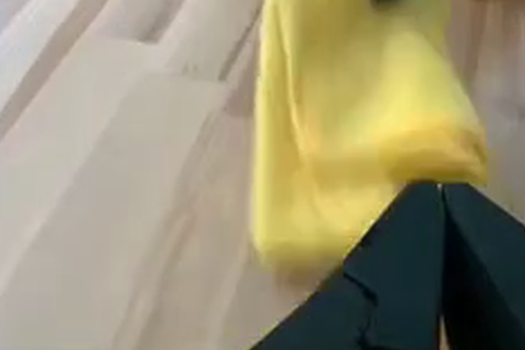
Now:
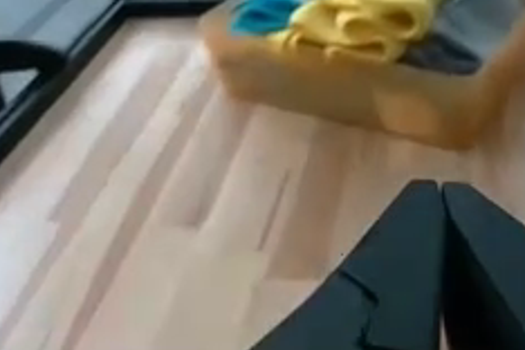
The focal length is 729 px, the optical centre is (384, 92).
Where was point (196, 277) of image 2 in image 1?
[142, 97]
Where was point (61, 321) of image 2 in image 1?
out of view
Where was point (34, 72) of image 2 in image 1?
out of view
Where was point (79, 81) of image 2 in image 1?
out of view
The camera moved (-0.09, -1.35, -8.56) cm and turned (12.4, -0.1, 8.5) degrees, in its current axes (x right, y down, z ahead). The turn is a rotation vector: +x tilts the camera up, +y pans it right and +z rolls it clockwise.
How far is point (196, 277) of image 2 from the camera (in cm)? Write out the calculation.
Same point in image 1: (142, 97)
Lens distortion: small
Corrected for the turn = (142, 97) rotated by (-12.4, 0.1, -8.5) degrees = (151, 294)
Disparity in x = 151 - 196 = -45 px
Pixels from centre = 151 - 384 = -233 px
Depth = (focal length * move right - pixels from centre * move ahead) / disparity = (729 * (-0.09) - (-233) * (-8.56)) / (-45) = (-65.61 - 1994.48) / (-45) = -2060.09 / (-45) = 45.8 cm
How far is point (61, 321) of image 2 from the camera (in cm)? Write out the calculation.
Same point in image 1: out of view, so can't triangulate
Estimated depth ~ 43.2 cm
